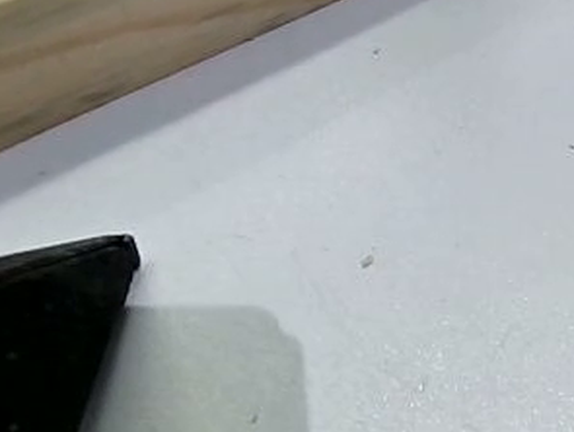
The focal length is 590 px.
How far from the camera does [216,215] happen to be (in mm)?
111

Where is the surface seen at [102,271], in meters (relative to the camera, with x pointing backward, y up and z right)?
(-0.087, -0.008, -0.024)

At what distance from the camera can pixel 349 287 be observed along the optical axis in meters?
0.102

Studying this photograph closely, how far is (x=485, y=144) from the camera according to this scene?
4.42 inches

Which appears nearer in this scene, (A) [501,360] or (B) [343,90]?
(A) [501,360]

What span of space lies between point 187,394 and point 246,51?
69 millimetres

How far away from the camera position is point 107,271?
90 mm

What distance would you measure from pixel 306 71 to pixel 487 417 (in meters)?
0.076

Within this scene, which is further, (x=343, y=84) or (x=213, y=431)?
(x=343, y=84)

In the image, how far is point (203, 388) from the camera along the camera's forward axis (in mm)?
97

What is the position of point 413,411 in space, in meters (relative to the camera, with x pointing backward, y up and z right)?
(-0.091, -0.031, 0.020)

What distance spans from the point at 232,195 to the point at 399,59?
0.150ft

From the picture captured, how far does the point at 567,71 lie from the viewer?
11.9 cm

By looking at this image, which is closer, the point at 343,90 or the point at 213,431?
the point at 213,431

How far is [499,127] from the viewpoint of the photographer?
0.373 ft

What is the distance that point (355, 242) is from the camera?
0.105 meters

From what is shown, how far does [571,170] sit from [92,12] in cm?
8.9

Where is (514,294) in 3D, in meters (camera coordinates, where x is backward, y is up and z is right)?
(-0.098, -0.014, 0.039)

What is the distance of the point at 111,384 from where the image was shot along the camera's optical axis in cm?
9.9

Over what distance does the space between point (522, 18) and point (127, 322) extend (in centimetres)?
10.2

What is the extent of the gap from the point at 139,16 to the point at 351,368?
0.231ft
